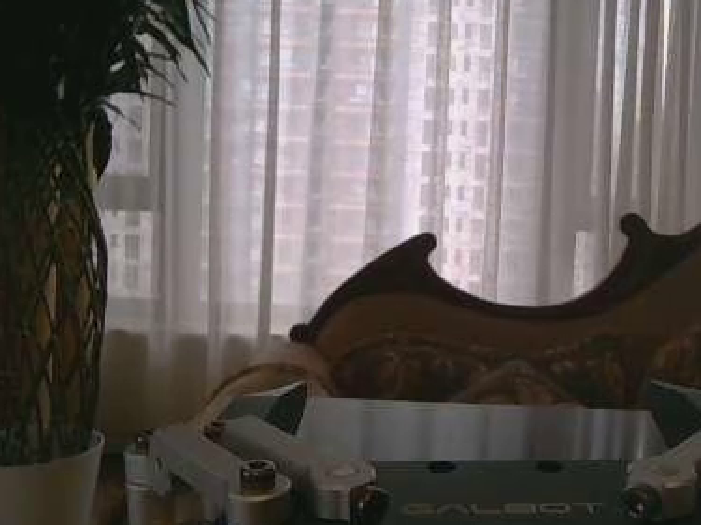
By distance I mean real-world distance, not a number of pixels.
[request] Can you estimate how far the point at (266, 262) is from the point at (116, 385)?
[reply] Roughly 68 cm
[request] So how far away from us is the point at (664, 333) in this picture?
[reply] Roughly 175 cm
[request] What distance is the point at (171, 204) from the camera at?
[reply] Roughly 259 cm
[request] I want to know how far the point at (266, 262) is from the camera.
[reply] Roughly 254 cm
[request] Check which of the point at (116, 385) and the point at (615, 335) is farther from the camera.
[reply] The point at (116, 385)
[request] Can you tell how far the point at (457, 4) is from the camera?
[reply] Roughly 242 cm
